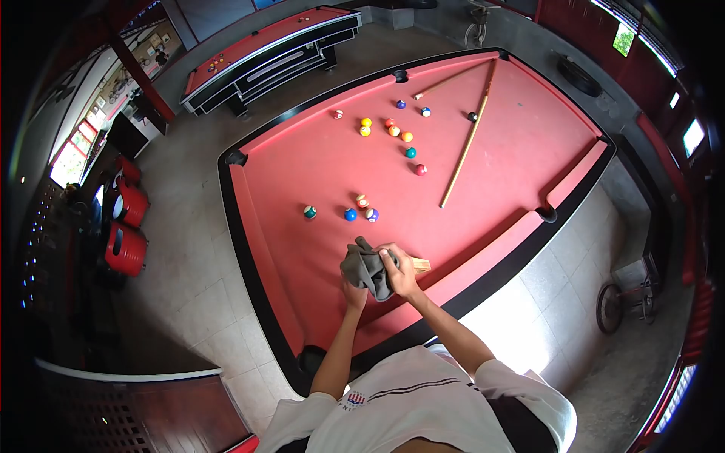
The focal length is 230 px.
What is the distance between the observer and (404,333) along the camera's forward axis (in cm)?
76.4

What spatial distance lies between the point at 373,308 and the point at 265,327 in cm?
36.4

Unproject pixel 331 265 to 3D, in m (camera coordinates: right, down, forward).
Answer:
(-0.113, 0.118, 0.754)

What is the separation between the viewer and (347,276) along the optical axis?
525mm

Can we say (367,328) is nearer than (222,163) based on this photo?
Yes

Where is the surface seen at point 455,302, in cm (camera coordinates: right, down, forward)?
(27.1, 22.1, 64.5)

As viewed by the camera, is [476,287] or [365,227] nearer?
[476,287]

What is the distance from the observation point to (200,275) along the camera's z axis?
163.4 cm

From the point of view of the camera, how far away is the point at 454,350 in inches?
16.56

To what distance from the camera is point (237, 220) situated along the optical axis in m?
0.837

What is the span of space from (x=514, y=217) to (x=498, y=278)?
251mm

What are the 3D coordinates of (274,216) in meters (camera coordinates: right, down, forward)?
(-0.360, -0.050, 0.867)

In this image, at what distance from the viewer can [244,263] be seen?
29.98 inches

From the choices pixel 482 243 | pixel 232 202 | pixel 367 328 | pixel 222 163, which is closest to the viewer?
pixel 367 328

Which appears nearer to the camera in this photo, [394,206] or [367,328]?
[367,328]

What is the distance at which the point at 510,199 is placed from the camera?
75.8cm

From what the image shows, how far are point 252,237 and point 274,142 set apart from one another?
471 mm

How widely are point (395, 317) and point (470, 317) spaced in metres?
0.914

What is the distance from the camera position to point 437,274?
0.692m

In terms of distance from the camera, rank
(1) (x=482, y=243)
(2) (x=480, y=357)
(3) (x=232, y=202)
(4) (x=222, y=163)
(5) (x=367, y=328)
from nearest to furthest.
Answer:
(2) (x=480, y=357) → (5) (x=367, y=328) → (1) (x=482, y=243) → (3) (x=232, y=202) → (4) (x=222, y=163)

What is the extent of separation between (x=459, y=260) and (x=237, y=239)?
0.809 m

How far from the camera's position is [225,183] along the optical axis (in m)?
0.918

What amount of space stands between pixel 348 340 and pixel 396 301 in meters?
0.203
